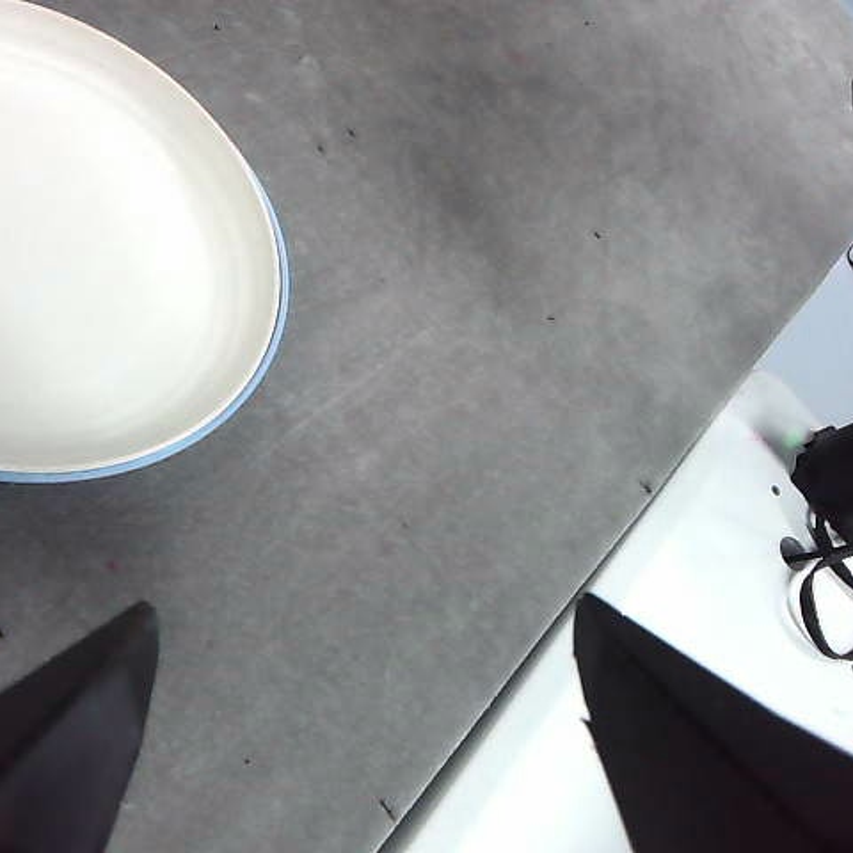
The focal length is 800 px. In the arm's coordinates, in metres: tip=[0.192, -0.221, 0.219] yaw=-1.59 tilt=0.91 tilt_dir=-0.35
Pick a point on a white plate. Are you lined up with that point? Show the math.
White plate: at (41, 271)
Spot straight below the gripper: (156, 756)
Gap right in the picture ≈ -0.070 m
Gap up in the picture ≈ 0.170 m
Picture right, in the arm's axes = (cos(yaw), sin(yaw)) = (cos(-1.59), sin(-1.59)) = (-0.019, -1.000)
Picture up, in the arm's axes = (-sin(yaw), cos(yaw)) = (1.000, -0.019)
Move = gap right × picture right + gap up × picture up = -0.070 × (-0.019, -1.000) + 0.170 × (1.000, -0.019) = (0.171, 0.067) m
New position = tip + move = (0.192, -0.221) + (0.171, 0.067) = (0.363, -0.154) m
Length of the move = √(0.171² + 0.067²) = 0.184 m
Lined up (within 0.02 m)? 0.184 ≥ 0.02, so no
